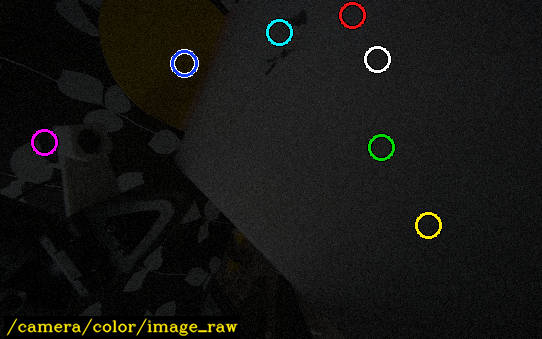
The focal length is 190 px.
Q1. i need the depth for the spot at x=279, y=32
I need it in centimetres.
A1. 13.5

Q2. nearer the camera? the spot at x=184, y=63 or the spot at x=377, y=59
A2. spot at x=377, y=59

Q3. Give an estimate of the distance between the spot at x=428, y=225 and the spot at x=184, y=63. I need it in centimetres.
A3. 36.0

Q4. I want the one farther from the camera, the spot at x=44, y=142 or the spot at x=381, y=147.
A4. spot at x=44, y=142

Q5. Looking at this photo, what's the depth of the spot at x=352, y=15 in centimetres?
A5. 8.7

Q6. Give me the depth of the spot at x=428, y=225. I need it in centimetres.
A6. 4.7

